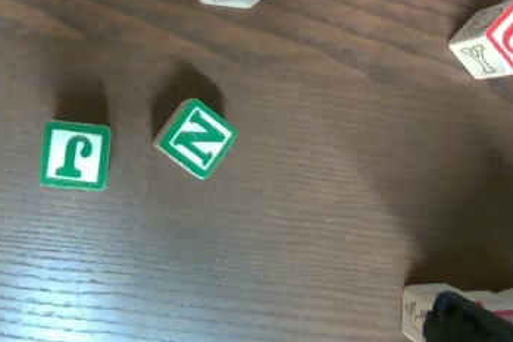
1. State whether the fingertips appear to the right or left of the block at 501,38 in the image.
Left.
2. Is the gripper located right or left of the cube at 77,143 in the camera view?
Right.
3. Would the fingertips undershoot the block at 501,38 if the gripper advanced 420 millimetres? Return a boolean.
False
4. relative to the cube at 77,143, is the block at 501,38 down or up in the photo
Up.
